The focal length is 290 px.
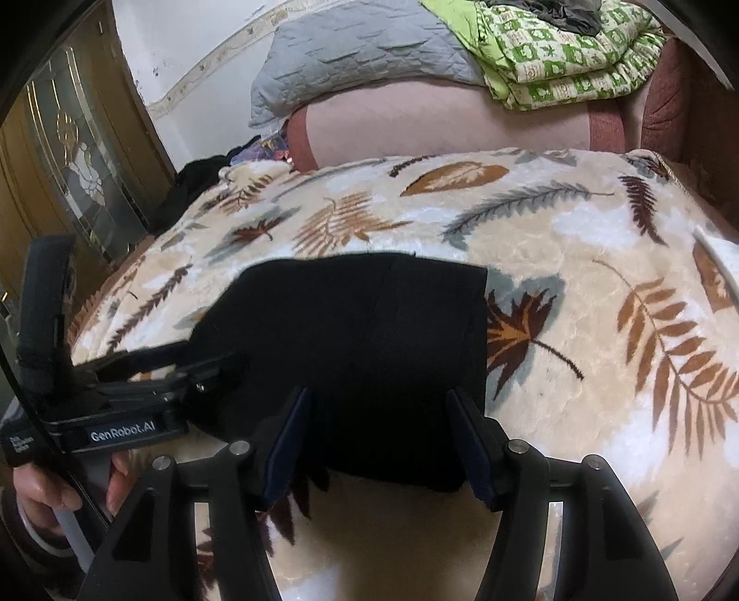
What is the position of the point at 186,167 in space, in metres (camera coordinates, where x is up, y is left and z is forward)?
(0.505, 0.636, 0.693)

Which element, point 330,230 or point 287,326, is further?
point 330,230

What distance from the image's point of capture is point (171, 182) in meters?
0.985

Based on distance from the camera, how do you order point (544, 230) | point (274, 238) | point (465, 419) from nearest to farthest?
point (465, 419)
point (544, 230)
point (274, 238)

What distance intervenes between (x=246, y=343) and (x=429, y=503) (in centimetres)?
14.7

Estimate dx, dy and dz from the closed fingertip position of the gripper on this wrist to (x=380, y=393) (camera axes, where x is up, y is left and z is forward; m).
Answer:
(0.002, -0.001, 0.001)

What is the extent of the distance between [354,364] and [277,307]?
0.078 m

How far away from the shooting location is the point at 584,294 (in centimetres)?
17.4

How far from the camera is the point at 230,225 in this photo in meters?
0.463

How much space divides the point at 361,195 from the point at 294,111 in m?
0.430

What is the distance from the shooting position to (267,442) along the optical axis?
0.078 meters

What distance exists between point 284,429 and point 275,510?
0.097 metres

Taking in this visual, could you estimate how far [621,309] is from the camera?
0.501ft

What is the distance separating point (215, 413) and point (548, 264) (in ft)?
0.879

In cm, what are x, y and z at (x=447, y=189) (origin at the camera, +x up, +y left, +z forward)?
(16.9, -9.2, 33.7)

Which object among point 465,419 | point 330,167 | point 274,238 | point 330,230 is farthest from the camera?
point 330,167

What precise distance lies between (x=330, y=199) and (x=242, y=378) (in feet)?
1.097

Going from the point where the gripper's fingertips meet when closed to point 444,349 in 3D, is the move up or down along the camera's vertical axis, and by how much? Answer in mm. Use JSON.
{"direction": "up", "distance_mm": 21}

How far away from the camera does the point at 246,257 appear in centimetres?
35.1

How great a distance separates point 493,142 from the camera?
0.438 meters

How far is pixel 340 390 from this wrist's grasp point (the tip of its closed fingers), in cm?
2.0

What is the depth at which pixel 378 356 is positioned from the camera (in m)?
0.141

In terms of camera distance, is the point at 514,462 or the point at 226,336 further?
the point at 226,336

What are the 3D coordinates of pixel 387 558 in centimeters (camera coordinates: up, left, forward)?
(-12.2, -0.6, 10.7)

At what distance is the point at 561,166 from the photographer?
1.049ft

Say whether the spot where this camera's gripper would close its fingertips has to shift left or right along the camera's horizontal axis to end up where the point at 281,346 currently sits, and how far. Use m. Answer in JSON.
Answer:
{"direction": "left", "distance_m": 0.058}

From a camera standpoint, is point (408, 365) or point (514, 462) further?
point (408, 365)
